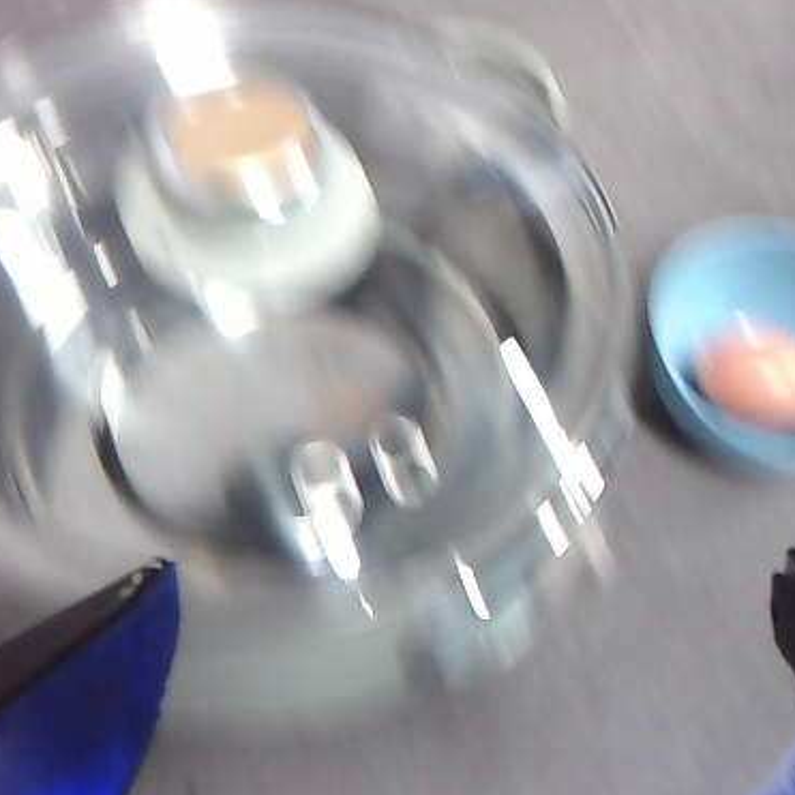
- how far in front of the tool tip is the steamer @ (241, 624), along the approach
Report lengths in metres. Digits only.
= 0.107
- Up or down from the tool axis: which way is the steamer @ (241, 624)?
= down
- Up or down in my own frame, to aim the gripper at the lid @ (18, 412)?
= down
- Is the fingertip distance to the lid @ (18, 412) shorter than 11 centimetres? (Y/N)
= N
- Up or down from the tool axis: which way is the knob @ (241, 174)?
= up
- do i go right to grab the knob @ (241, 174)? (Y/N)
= N
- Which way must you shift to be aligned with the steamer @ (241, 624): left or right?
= left
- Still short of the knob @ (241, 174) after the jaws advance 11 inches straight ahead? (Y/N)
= N
